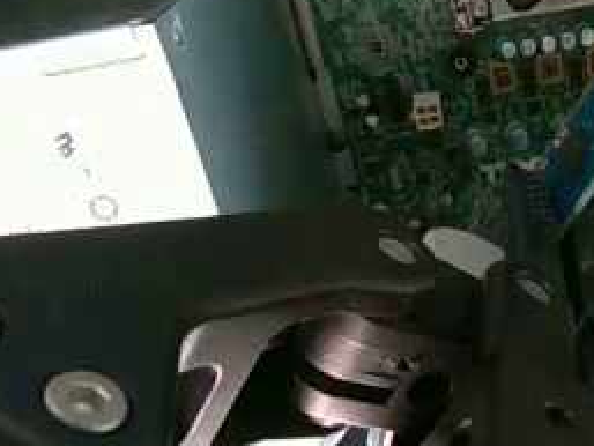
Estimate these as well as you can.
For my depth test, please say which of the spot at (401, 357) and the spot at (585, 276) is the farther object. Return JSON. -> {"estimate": "spot at (585, 276)"}
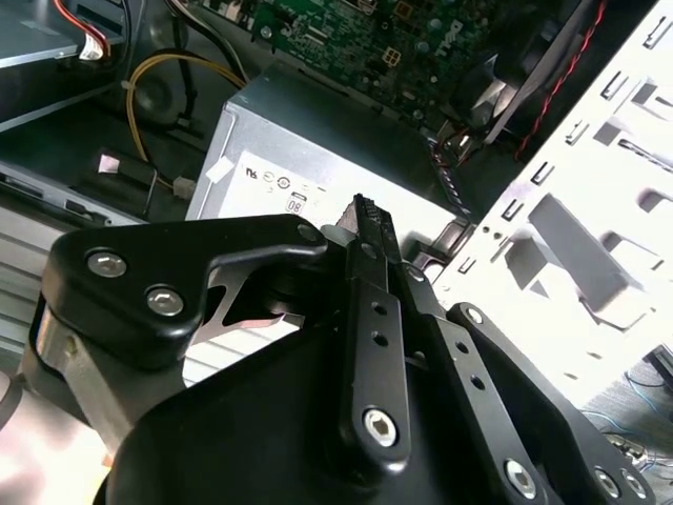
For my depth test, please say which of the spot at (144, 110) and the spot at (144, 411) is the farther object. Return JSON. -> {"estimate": "spot at (144, 110)"}
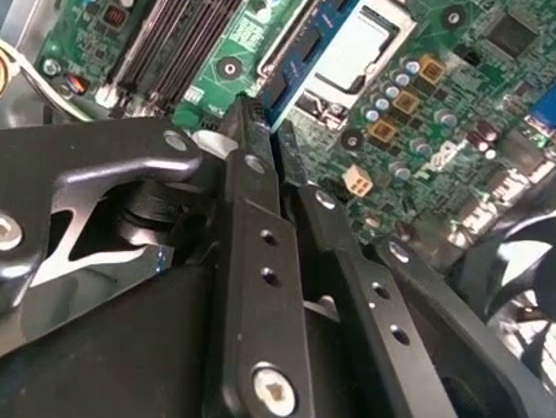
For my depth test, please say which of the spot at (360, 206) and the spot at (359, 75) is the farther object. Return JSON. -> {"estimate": "spot at (360, 206)"}
